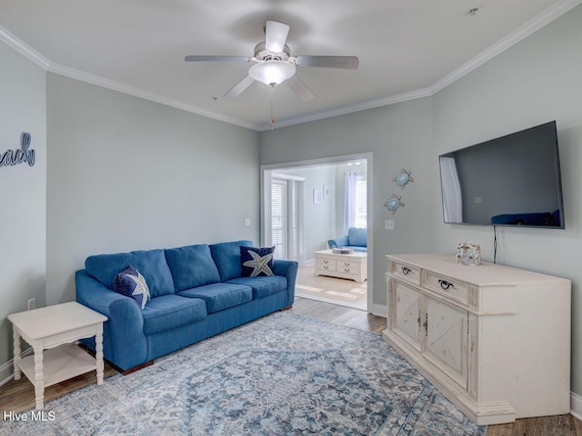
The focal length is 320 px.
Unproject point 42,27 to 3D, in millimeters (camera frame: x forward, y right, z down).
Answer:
(2350, -1859, -1431)

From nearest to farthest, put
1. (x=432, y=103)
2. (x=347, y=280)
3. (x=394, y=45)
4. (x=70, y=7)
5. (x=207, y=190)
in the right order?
(x=70, y=7)
(x=394, y=45)
(x=432, y=103)
(x=207, y=190)
(x=347, y=280)

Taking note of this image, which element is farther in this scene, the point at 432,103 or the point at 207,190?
the point at 207,190

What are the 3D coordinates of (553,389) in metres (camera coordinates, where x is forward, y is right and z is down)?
(2.03, 1.68, 1.10)

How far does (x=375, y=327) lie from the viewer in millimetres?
3628

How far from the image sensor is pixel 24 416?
2.04m

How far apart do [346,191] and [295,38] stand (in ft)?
18.8

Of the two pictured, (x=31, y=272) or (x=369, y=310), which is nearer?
(x=31, y=272)

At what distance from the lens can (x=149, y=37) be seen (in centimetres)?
249

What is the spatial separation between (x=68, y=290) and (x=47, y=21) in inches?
91.9

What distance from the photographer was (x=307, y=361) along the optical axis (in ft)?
9.10

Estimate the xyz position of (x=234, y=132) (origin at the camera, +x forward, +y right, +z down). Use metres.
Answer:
(4.88, -0.87, -1.33)

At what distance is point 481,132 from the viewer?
9.51ft

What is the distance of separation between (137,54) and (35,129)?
1.11m

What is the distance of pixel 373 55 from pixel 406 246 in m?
2.19

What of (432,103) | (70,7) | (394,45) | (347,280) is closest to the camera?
(70,7)

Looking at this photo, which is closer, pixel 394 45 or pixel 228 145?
pixel 394 45

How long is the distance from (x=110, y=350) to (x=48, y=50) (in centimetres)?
260

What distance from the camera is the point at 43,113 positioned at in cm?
288

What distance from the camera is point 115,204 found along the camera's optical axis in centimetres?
344

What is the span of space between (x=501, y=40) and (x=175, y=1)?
251cm

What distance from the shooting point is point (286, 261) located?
14.1 feet

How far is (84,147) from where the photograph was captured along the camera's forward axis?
3.19 m
